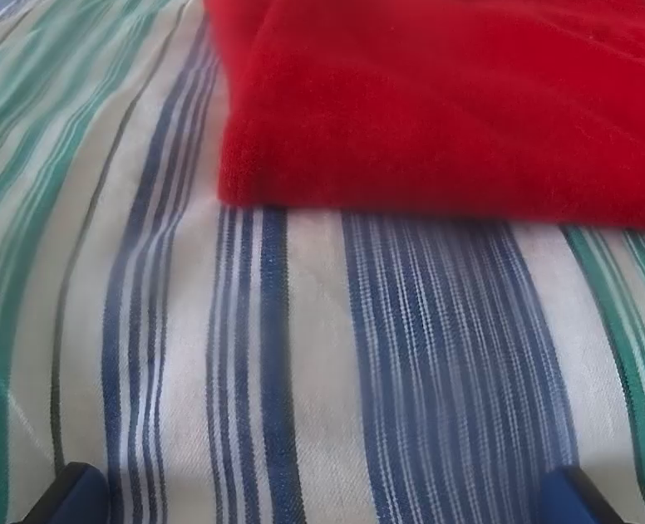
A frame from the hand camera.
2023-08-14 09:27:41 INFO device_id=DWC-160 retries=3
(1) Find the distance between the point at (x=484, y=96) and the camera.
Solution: The point at (x=484, y=96) sits about 14.7 cm away.
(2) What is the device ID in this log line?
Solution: DWC-160
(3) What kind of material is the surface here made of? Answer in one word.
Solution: Fabric
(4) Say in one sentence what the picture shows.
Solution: The picture shows a red cloth item resting on striped fabric, with the tips of a gripper at the bottom edge.
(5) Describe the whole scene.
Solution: A piece of soft red fabric lies at the top right on a striped cloth. The cloth has blue, green and off-white stripes. Two dark blue gripper tips show at the bottom corners.
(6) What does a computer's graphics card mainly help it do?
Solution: Draw images on the screen
